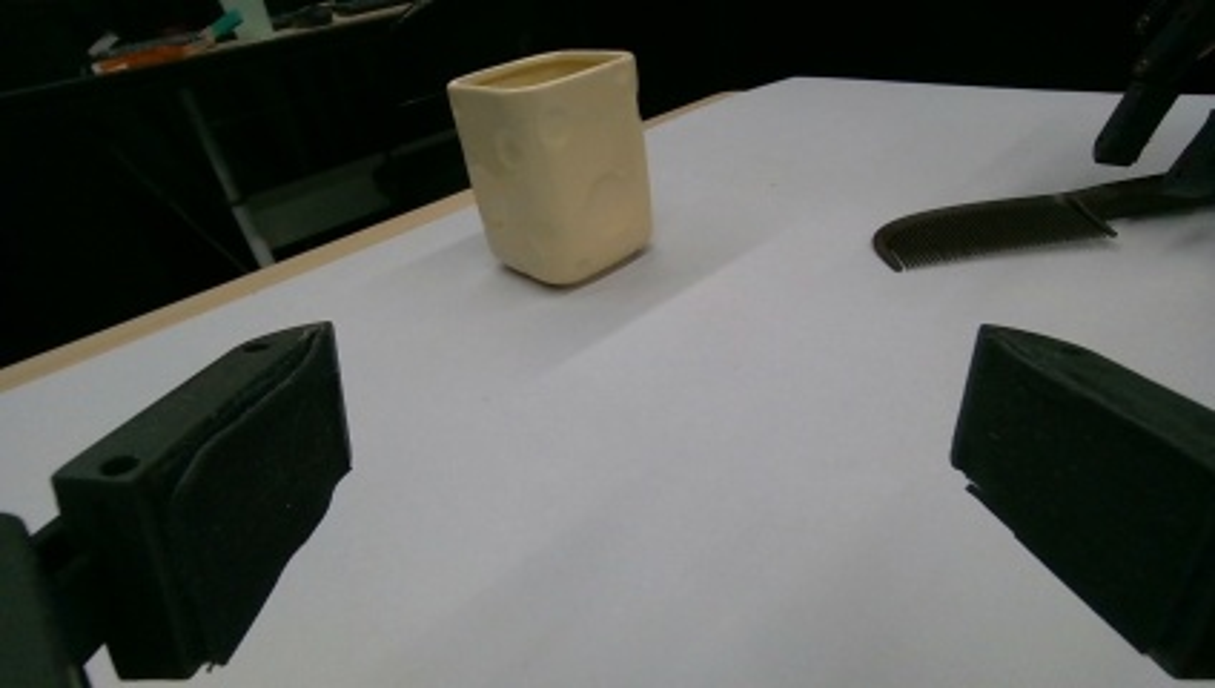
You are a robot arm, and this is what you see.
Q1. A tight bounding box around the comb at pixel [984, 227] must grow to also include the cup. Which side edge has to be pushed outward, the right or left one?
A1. left

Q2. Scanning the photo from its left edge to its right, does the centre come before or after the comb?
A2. before

